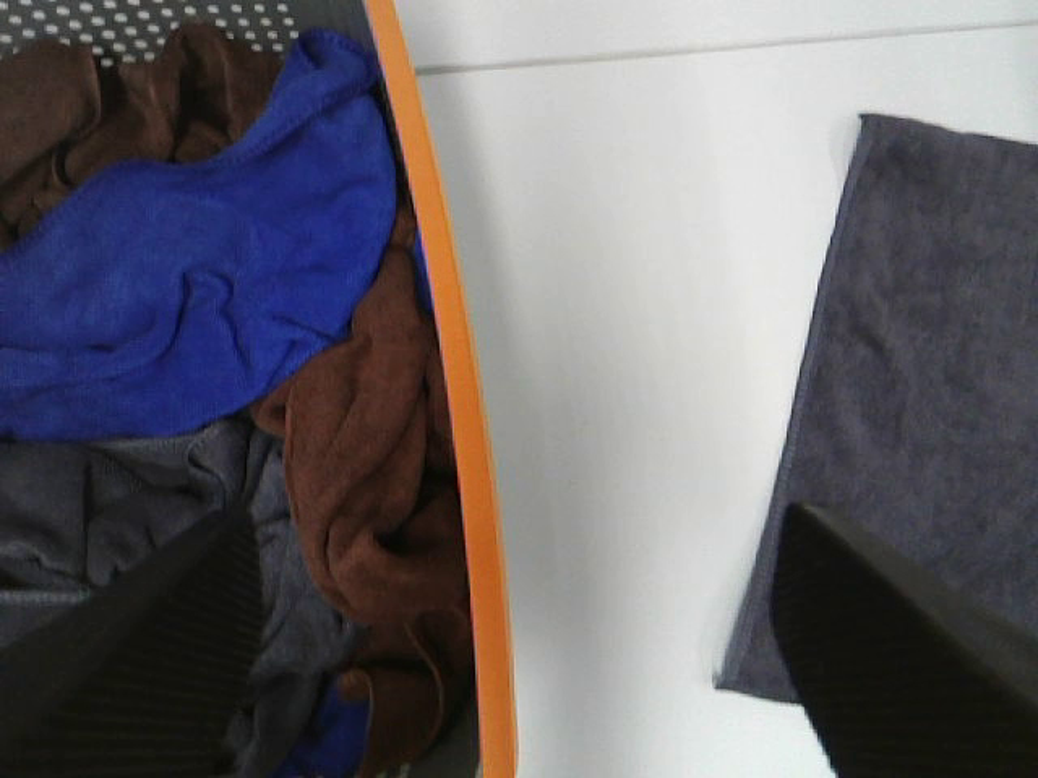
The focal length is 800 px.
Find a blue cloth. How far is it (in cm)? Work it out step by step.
Location: (179, 287)
Edge pixels: (129, 162), (278, 381)
Span in pixels = √((278 - 129)² + (381 - 162)²) = 265 px
True span ≈ 12.0 cm
Distance = focal length · true span / span in pixels = 800 · 12.0 / 265 = 36.2 cm
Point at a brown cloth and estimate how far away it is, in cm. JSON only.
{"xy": [362, 420], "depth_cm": 35.0}
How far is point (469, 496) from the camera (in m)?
0.23
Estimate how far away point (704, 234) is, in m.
0.45
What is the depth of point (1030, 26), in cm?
48.0
